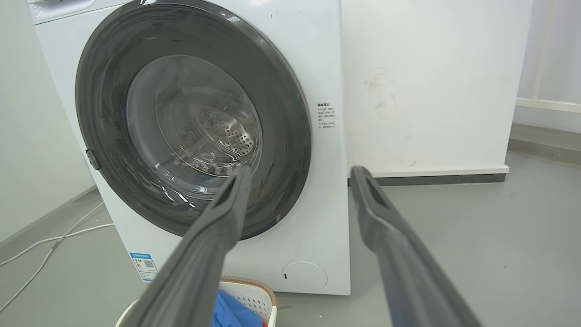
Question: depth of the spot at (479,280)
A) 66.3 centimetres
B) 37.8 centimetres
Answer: A

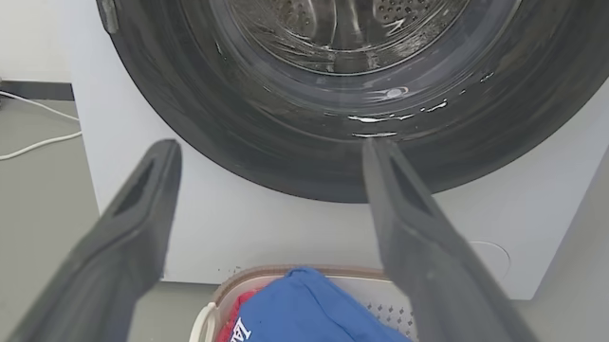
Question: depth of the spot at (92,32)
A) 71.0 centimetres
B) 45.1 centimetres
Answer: B

